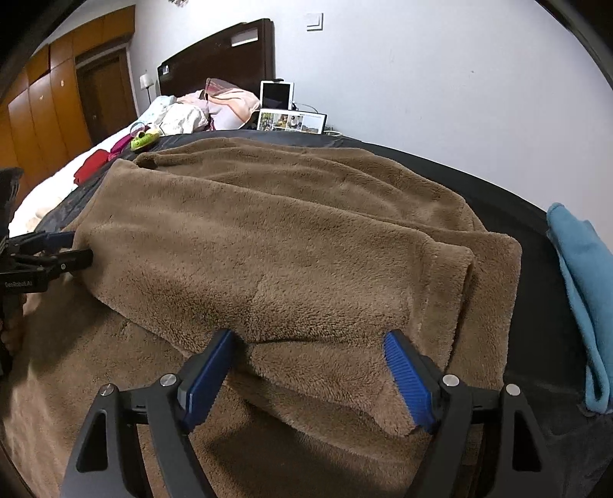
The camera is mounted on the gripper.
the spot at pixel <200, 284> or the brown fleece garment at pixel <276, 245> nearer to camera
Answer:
The spot at pixel <200, 284> is closer to the camera.
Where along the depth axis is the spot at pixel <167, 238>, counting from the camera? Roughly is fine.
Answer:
Approximately 15 centimetres.
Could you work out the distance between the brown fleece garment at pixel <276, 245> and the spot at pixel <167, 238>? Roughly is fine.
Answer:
I'd say 8 centimetres.
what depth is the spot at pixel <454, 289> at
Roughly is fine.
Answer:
Somewhere near 12 centimetres.
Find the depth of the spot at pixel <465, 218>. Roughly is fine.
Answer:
I'd say 19 centimetres.
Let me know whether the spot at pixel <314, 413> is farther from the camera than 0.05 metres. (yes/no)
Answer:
Yes.
